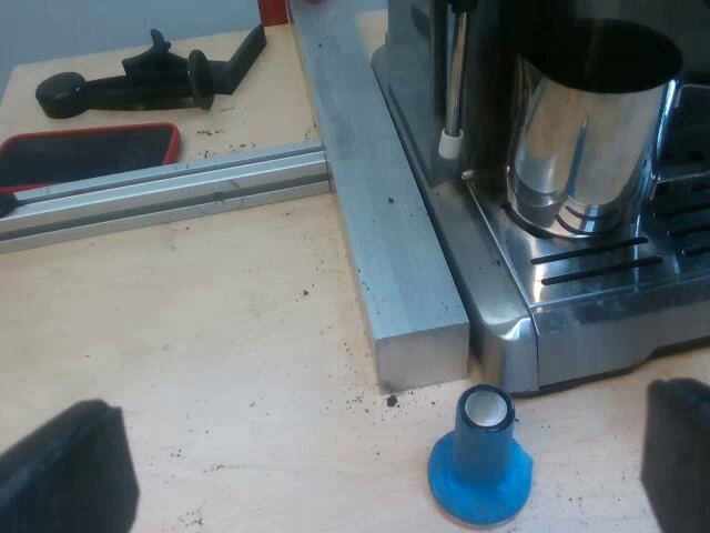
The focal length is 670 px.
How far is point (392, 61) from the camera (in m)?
0.51
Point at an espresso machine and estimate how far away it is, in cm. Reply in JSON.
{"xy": [599, 333], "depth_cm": 34.0}
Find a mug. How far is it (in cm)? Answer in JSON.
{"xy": [588, 133], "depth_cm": 32.2}
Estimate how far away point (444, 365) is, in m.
0.37
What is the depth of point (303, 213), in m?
0.48
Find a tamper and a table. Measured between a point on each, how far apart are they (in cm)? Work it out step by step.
Tamper: at (480, 461), depth ≈ 29.8 cm
Table: at (222, 333), depth ≈ 41.4 cm
Gap in the image plane ≈ 14.7 cm
Depth gap = 41.4 - 29.8 = 11.6 cm
Distance = √(gap in the image plane² + depth gap²) = √(14.7² + 11.6²) = 18.7 cm
